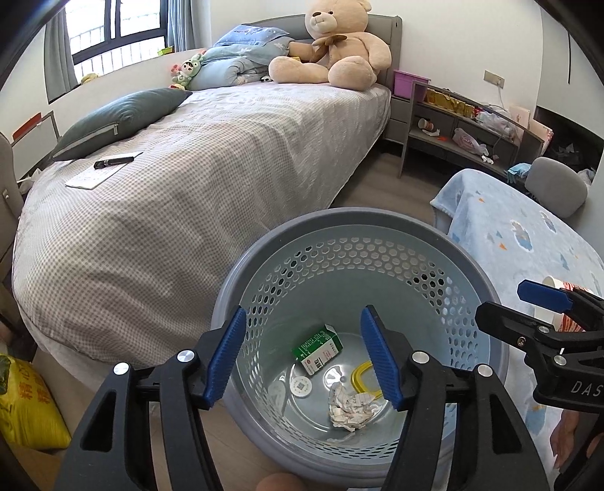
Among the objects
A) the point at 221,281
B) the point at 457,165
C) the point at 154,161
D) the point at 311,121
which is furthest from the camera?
the point at 457,165

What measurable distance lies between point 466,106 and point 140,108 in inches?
71.52

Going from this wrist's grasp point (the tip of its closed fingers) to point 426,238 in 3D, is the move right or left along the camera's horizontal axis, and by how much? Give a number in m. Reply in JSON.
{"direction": "right", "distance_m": 0.139}

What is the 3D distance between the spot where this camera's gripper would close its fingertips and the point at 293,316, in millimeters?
196

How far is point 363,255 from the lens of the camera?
0.949ft

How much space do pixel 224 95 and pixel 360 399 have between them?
1001 mm

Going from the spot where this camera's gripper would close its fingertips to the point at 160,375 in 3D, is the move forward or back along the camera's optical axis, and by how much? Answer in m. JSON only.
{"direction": "back", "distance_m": 0.070}

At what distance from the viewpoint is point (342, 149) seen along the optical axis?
761mm

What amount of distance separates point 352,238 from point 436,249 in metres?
0.102

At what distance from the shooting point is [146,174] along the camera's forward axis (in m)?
0.261

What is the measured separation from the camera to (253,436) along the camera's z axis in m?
0.110

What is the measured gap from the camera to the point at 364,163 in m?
1.337

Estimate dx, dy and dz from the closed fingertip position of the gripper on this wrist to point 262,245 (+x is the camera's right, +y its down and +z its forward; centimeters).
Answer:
(-3.8, -4.7, 8.6)

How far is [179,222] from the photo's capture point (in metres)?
0.306

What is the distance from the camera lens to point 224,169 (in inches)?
13.91

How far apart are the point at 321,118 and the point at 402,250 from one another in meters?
0.496

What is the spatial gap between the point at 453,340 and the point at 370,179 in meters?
1.151

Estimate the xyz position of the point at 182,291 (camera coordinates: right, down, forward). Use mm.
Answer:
(-199, 55, 344)

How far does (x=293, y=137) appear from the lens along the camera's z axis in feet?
1.592

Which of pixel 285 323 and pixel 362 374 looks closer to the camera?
pixel 285 323

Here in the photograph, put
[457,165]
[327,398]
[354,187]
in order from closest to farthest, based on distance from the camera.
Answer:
1. [327,398]
2. [354,187]
3. [457,165]

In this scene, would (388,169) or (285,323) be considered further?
(388,169)

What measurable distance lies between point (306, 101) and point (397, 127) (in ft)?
3.459

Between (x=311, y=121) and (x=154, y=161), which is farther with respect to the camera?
(x=311, y=121)

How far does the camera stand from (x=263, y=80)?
117.0 cm

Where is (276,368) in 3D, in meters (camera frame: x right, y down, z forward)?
(-0.044, 0.179, 0.346)

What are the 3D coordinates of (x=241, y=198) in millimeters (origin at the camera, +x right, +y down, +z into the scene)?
(-113, -108, 403)
